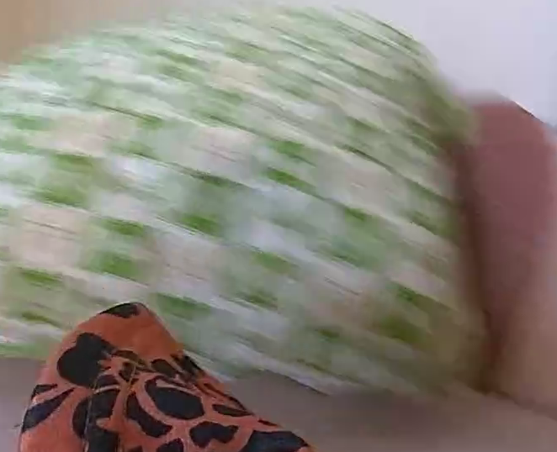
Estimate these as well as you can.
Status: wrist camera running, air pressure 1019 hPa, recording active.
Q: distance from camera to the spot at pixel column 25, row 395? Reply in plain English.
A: Looks like 32.4 cm.
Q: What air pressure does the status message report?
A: 1019 hPa
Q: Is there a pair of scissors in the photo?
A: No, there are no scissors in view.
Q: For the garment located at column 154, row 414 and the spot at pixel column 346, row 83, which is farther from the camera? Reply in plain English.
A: The spot at pixel column 346, row 83 sits farther back.
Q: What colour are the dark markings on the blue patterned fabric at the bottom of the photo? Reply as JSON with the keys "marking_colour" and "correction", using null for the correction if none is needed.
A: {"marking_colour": "black", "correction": "The patterned fabric at the bottom is orange, not blue."}
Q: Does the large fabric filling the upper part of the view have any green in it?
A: Yes, it does.
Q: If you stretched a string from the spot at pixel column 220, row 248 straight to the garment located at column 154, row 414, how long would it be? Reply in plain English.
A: My estimate is 19.4 cm.
